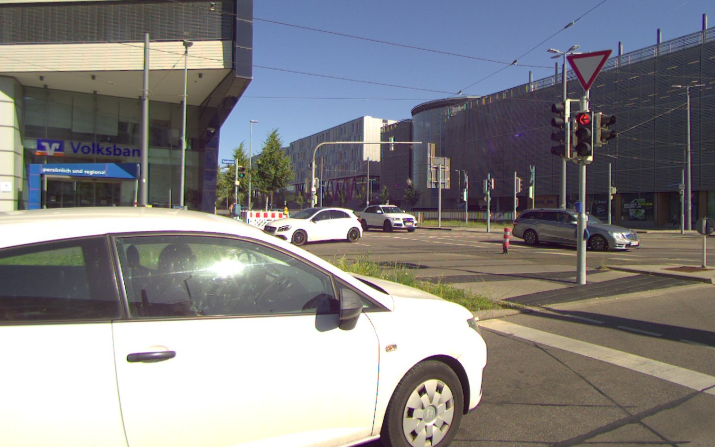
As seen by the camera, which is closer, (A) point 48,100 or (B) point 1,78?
(B) point 1,78

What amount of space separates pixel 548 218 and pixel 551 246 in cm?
165

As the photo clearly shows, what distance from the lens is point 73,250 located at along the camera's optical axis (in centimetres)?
201

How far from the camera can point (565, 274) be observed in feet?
31.6

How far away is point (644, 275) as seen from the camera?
9.71m

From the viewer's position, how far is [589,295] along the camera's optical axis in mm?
7632

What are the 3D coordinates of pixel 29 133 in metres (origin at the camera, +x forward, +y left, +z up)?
(31.61, 22.39, 5.97)

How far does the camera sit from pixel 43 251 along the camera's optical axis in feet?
6.67

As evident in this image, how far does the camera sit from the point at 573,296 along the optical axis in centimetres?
749

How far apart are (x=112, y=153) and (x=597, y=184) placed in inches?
2511

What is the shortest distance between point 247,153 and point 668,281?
1393 inches

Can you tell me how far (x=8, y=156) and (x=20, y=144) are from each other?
227 cm

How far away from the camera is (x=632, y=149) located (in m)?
64.3

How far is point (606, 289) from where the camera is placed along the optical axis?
824 centimetres

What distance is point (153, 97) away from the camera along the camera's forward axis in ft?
105

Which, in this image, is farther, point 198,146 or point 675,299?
point 198,146

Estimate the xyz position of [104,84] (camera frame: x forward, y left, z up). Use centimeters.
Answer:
(2876, 1580, 833)

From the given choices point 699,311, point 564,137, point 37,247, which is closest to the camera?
point 37,247

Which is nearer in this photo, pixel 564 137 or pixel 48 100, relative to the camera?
pixel 564 137

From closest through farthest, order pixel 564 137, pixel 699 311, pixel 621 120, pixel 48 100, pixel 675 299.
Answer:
pixel 699 311, pixel 675 299, pixel 564 137, pixel 48 100, pixel 621 120

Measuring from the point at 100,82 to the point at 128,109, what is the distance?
3.50 metres

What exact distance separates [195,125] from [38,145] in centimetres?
967

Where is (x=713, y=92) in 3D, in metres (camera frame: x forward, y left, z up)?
(55.31, -42.51, 15.10)
